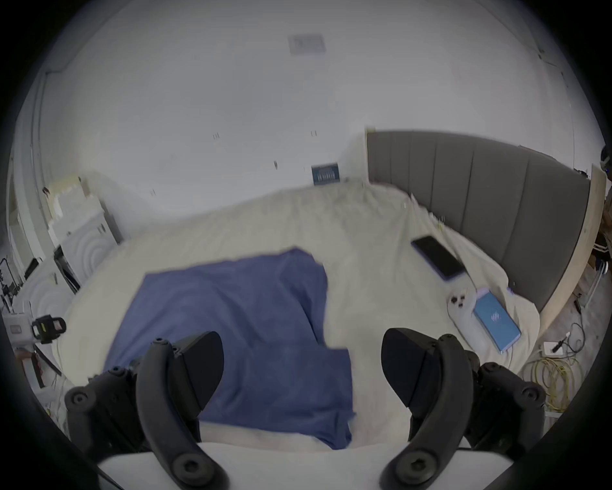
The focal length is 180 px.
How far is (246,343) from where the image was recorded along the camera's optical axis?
1.012 ft

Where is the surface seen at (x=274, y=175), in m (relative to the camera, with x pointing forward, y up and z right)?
(1.131, 0.453, -0.202)

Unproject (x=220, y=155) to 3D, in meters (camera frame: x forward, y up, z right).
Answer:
(1.016, 0.576, -0.550)

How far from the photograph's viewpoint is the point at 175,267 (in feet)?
1.838

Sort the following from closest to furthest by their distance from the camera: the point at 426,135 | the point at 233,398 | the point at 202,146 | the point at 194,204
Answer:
the point at 233,398 → the point at 426,135 → the point at 202,146 → the point at 194,204

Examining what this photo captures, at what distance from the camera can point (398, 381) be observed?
0.230 ft

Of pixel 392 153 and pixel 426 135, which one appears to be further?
pixel 392 153

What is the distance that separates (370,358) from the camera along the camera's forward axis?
0.256 meters

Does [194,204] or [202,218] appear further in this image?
[194,204]

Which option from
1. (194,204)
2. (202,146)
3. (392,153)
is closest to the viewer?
(392,153)

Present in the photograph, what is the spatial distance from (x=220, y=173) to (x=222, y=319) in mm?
1030

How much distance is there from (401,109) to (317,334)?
1431mm

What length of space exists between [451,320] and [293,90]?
1.285m

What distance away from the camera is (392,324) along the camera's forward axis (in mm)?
296

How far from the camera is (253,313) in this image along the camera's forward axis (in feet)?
1.172

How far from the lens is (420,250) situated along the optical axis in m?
0.430

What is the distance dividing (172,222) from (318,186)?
1148 mm

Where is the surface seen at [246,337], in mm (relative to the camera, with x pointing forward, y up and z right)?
(319, -180, -116)

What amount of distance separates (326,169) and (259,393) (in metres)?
1.197

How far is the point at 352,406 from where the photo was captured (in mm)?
193

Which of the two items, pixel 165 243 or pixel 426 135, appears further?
pixel 165 243

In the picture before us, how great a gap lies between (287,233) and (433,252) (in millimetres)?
465

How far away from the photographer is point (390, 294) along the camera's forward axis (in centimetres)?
35.4
